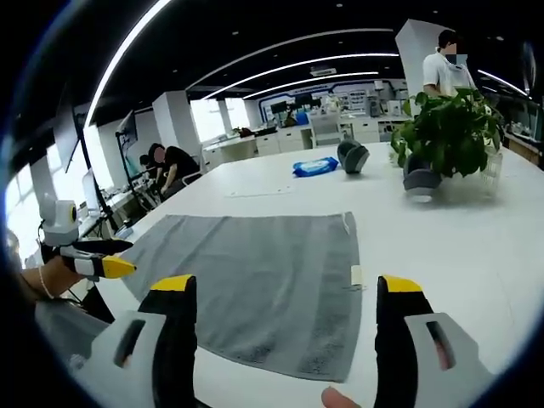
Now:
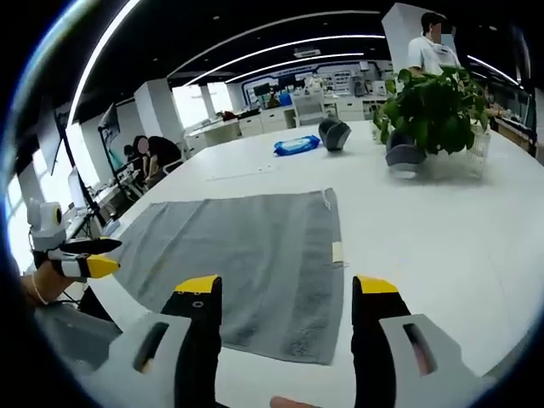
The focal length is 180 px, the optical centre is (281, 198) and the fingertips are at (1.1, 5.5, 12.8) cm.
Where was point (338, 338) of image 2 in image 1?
[353, 357]
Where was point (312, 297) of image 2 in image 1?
[330, 318]
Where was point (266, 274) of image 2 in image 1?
[286, 295]
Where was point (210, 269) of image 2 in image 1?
[228, 286]
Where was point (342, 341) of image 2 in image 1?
[358, 359]
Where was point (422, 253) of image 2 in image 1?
[436, 276]
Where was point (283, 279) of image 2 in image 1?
[302, 300]
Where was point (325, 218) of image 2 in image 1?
[344, 242]
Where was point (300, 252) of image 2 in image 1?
[319, 274]
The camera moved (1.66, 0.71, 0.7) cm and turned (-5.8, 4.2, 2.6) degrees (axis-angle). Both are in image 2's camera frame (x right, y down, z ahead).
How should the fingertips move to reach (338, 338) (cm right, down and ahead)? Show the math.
Same point in image 1: (353, 357)
Lens distortion: too large to triangulate
Depth ≈ 14.8 cm
Right of the camera ≈ 6.3 cm
Down from the camera ≈ 15.6 cm
Offset = (right, down, depth) - fingertips = (6.3, 15.6, 14.8) - (1.1, 5.5, 12.8) = (5.2, 10.1, 2.0) cm
Between the fingers? no
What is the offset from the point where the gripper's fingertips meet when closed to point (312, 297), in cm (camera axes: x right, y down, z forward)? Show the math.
Same point in image 1: (330, 318)
Lens distortion: too large to triangulate
Depth ≈ 20.2 cm
Right of the camera ≈ 3.9 cm
Down from the camera ≈ 12.5 cm
Offset = (right, down, depth) - fingertips = (3.9, 12.5, 20.2) - (1.1, 5.5, 12.8) = (2.8, 7.0, 7.4) cm
Between the fingers? no
